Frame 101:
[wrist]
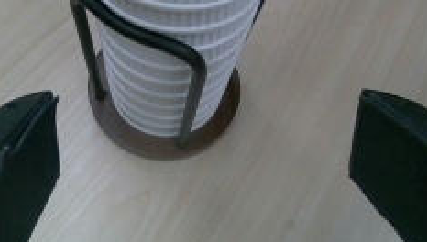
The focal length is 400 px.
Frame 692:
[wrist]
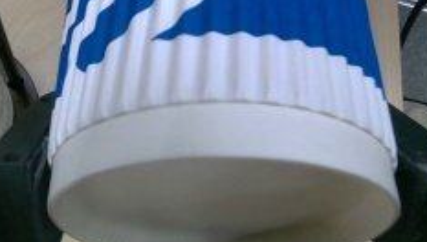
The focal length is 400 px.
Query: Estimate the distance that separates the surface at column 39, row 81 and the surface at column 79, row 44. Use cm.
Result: 18.4 centimeters.
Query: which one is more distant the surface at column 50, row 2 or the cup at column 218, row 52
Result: The surface at column 50, row 2.
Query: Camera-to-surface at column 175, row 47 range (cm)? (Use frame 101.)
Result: 15.5 centimeters.
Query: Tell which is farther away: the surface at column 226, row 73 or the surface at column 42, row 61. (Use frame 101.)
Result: The surface at column 42, row 61.
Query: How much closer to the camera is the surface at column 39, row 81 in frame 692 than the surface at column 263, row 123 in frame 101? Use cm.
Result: 6.6 centimeters.
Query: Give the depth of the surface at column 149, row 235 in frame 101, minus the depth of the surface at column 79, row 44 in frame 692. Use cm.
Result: 18.6 centimeters.
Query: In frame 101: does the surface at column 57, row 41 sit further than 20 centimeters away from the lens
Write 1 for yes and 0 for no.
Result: 1
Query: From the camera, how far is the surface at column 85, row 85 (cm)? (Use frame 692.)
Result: 6.1 centimeters.
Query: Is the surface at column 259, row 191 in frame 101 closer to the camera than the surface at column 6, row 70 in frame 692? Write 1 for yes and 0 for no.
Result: 0
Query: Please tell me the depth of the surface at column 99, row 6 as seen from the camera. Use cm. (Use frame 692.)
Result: 6.3 centimeters.
